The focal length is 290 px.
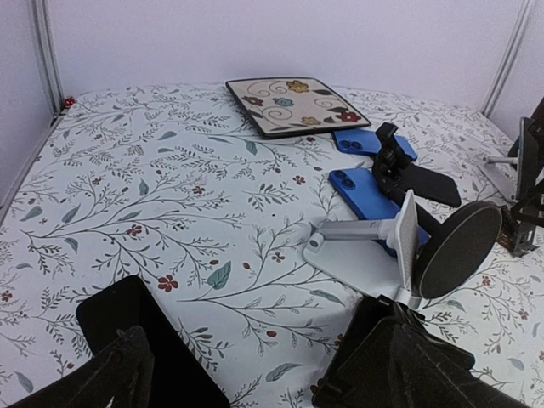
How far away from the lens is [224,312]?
0.235 metres

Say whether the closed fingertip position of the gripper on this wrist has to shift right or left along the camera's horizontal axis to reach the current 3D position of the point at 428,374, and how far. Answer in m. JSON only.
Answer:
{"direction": "right", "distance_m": 0.047}

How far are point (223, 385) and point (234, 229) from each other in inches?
6.22

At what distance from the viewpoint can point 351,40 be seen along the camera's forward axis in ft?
1.831

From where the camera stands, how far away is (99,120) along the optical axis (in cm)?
43.5

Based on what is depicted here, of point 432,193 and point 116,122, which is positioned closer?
point 432,193

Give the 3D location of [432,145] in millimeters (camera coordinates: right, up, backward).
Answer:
(316, 105, -496)

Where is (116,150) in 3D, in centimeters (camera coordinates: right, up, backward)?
(-22.1, 7.1, -37.7)

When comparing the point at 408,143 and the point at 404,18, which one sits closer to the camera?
the point at 408,143

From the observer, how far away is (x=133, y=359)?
82 millimetres

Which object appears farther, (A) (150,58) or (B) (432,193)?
(A) (150,58)

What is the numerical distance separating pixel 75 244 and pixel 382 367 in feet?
0.994

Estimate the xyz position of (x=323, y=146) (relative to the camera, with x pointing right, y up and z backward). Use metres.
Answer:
(0.083, 0.082, -0.437)

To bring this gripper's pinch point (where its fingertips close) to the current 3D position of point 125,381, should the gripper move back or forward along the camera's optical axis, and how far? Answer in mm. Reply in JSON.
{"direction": "back", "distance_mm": 17}

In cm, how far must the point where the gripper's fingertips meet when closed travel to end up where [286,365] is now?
14.0

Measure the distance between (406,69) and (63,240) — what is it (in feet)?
2.544

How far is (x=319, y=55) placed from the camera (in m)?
0.576

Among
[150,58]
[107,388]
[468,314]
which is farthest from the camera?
[150,58]

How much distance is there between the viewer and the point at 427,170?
0.418 m

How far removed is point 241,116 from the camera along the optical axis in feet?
1.568

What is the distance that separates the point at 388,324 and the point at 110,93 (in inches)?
23.98

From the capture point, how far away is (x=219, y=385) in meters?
0.189

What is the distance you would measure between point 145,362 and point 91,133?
42.9 centimetres

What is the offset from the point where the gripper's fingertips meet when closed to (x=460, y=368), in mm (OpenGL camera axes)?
(53, 5, 34)

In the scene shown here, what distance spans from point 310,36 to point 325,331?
554 millimetres

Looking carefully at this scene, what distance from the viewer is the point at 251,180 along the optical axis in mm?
361

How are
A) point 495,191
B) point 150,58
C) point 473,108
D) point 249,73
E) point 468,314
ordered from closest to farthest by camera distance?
point 468,314, point 495,191, point 150,58, point 249,73, point 473,108
